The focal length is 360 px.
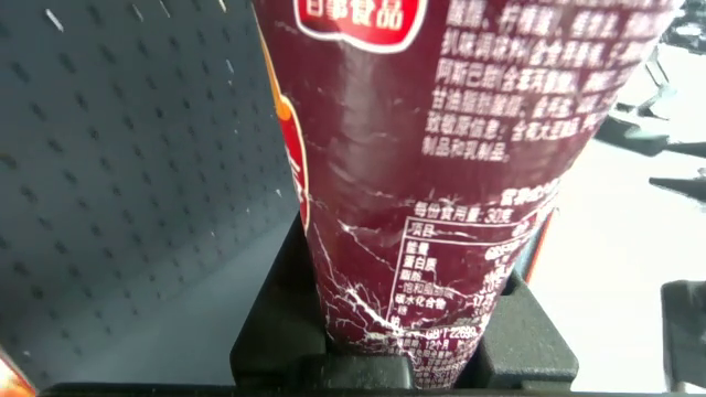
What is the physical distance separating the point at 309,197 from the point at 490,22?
3.4cm

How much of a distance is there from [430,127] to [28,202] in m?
0.276

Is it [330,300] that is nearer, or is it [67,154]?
[330,300]

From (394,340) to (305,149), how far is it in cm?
3.8

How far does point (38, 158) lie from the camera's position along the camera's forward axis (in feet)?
0.712

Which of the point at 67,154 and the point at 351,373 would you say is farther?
the point at 67,154

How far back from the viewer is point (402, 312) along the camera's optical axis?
0.203 ft

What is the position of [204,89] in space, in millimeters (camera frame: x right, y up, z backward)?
(-127, 96, -305)

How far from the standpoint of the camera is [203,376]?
299 mm

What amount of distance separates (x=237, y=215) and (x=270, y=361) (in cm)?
34.4

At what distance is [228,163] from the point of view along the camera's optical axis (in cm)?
35.6

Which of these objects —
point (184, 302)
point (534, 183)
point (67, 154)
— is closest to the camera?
point (534, 183)

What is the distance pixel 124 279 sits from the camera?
0.298 meters

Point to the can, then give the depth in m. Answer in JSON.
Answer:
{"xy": [442, 165], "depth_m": 0.046}

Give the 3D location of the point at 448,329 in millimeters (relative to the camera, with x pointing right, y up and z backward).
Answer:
(17, -22, -64)

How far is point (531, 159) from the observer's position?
1.79 inches

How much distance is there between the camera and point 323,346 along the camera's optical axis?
0.229 ft

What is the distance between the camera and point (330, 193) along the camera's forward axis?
53 mm
